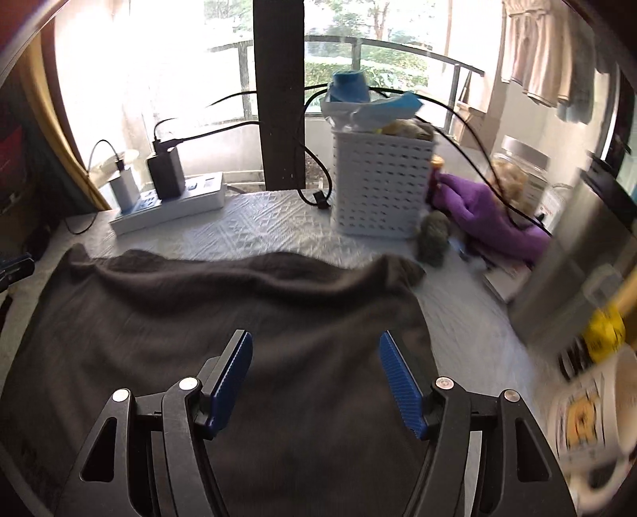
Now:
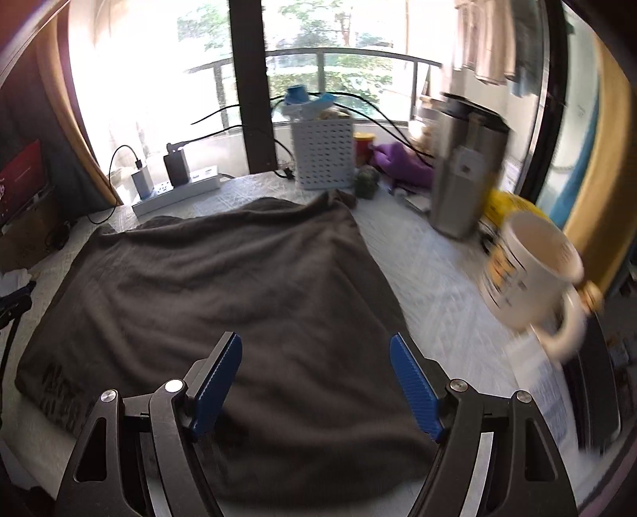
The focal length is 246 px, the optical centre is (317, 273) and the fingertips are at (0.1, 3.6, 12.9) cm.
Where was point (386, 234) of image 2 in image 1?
[459, 342]
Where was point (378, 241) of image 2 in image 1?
[450, 358]
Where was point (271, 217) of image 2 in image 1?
[293, 296]
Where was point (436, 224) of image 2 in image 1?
[518, 323]
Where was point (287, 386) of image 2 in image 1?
out of view
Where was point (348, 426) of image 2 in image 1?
out of view
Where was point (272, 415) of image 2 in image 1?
out of view
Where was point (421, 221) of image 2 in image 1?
[501, 317]
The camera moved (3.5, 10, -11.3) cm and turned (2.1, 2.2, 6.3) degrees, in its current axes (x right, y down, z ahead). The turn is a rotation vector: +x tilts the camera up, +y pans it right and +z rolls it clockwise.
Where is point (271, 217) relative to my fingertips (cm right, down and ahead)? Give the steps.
Same point in image 1: (293, 296)
Lens distortion: small
Without the rotation = (293, 296) rotated by (-2.1, -2.2, -6.3) degrees = (287, 308)
Disparity in y = 308 - 217 = 91 px
Pixels from centre = 308 - 273 = 35 px
Depth = (focal length × move down - pixels from centre × move ahead) / disparity = (246 × 10 - 35 × (-11.3)) / 91 = (2460 - (-395.5)) / 91 = 2855.5 / 91 = 31.4 cm
Right of the camera ≈ -6.1 cm
Down from the camera ≈ -7.3 cm
Offset = (right, down, depth) - fingertips = (-6.1, -7.3, 31.4) - (0.1, 3.6, 12.9) = (-6.2, -10.9, 18.5) cm
Between the fingers? no
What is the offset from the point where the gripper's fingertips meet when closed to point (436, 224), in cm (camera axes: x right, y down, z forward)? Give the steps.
Same point in image 1: (518, 323)
Lens distortion: too large to triangulate
Depth ≈ 28.0 cm
Right of the camera ≈ 15.1 cm
Down from the camera ≈ -6.2 cm
Offset = (right, down, depth) - fingertips = (15.1, -6.2, 28.0) - (0.1, 3.6, 12.9) = (15.0, -9.8, 15.1) cm
Between the fingers? no
